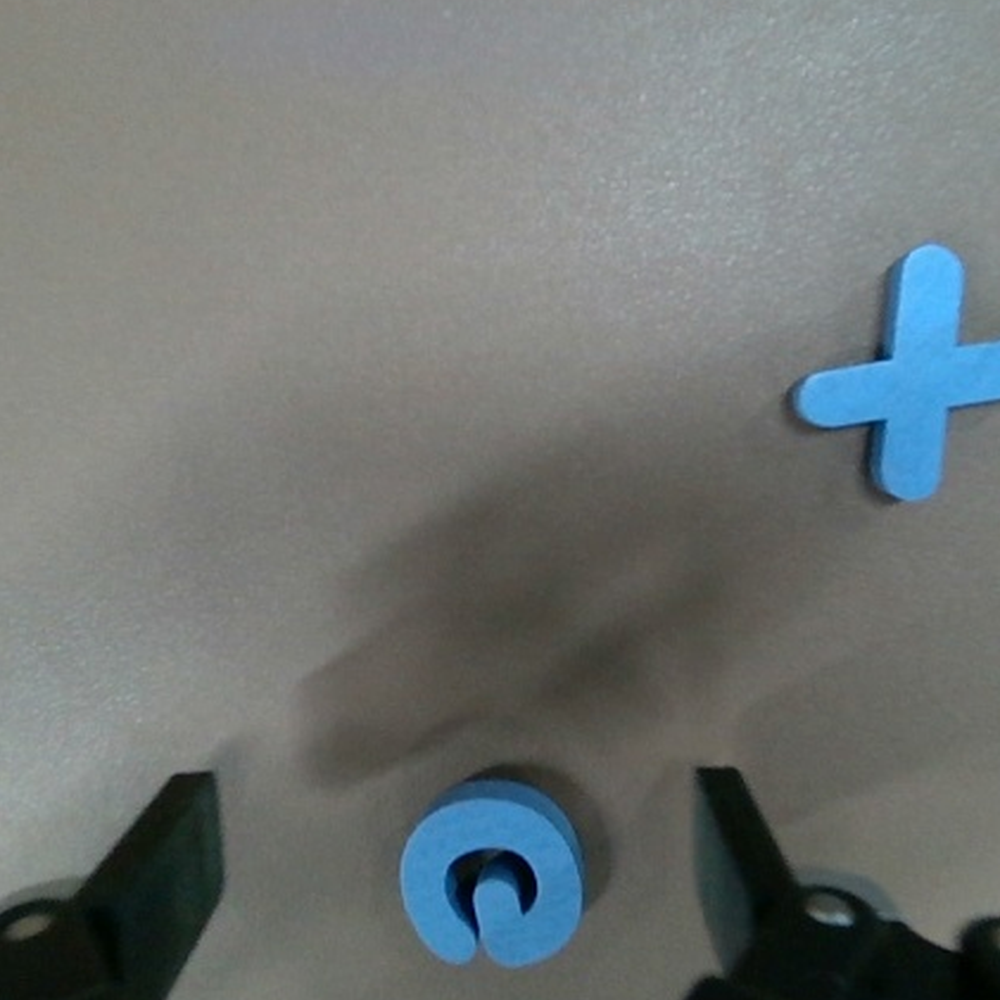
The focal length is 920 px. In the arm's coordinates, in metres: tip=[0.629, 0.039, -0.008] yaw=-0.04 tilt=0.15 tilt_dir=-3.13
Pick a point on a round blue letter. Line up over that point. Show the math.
Round blue letter: at (492, 870)
Spot straight below the gripper: (457, 794)
Offset right in the image ≈ 0.007 m
Offset up in the image ≈ -0.011 m
Image right, in the arm's axes = (cos(yaw), sin(yaw)) = (cos(-0.04), sin(-0.04)) = (0.999, -0.040)
Image up, in the arm's axes = (-sin(yaw), cos(yaw)) = (0.040, 0.999)
Move = offset right × image right + offset up × image up = 0.007 × (0.999, -0.040) + (-0.011) × (0.040, 0.999) = (0.007, -0.011) m
New position = tip + move = (0.629, 0.039) + (0.007, -0.011) = (0.636, 0.028) m
Distance to move = √(0.007² + (-0.011)²) = 0.013 m
Lined up before the move (within 0.02 m)? 0.013 < 0.02, so yes
